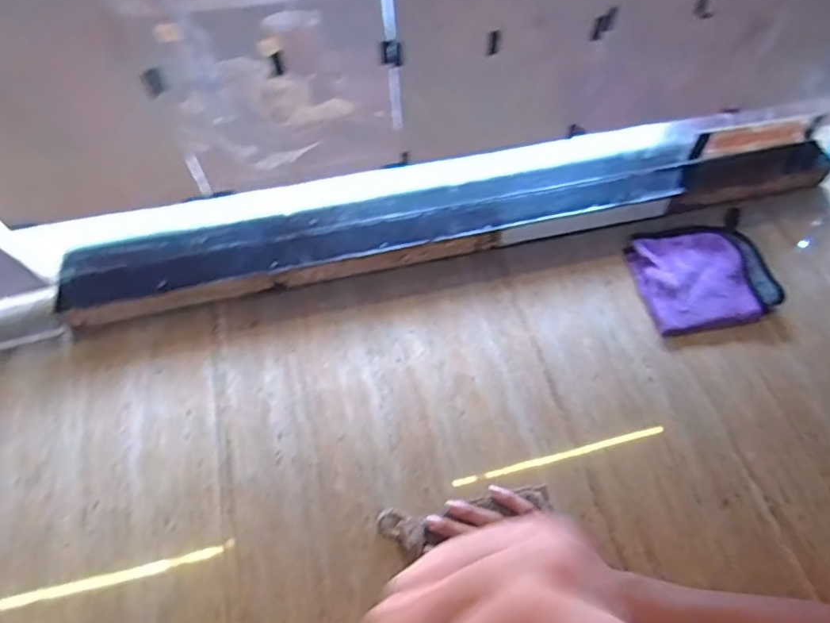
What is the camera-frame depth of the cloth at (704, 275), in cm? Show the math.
Edge pixels: (637, 291), (766, 267)
Actual size across the view ~ 16.4 cm
Apparent size = sqrt((766 - 637)**2 + (291 - 267)**2) = 131 px
Focal length ~ 590 px
Depth = focal length * actual size / apparent size = 590 * 16.4 / 131 = 73.9 cm
